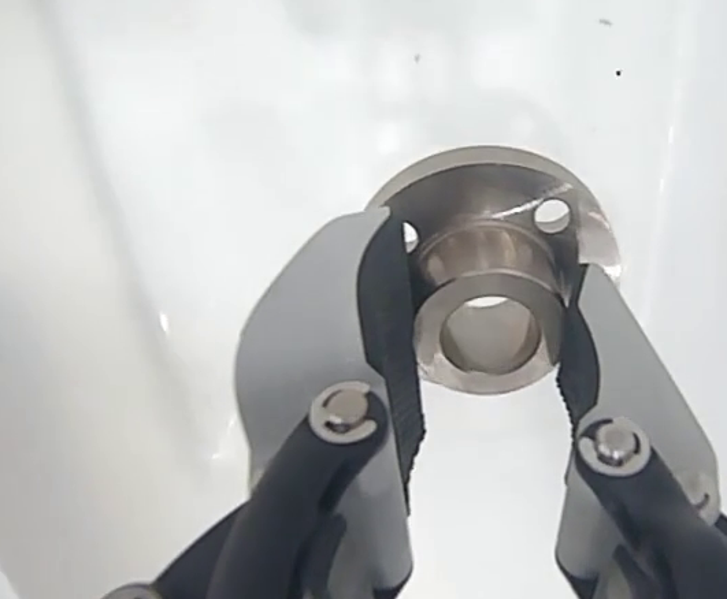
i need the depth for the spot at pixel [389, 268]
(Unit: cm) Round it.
Somewhere near 12 centimetres.

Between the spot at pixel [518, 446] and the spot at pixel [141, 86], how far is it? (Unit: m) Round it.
The distance is about 0.18 metres.

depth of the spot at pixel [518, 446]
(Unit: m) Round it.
Close to 0.26 metres.

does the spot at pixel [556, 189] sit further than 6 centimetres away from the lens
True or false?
True.

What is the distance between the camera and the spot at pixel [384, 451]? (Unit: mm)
89 millimetres, roughly.

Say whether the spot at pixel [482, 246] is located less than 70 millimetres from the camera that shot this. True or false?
False.

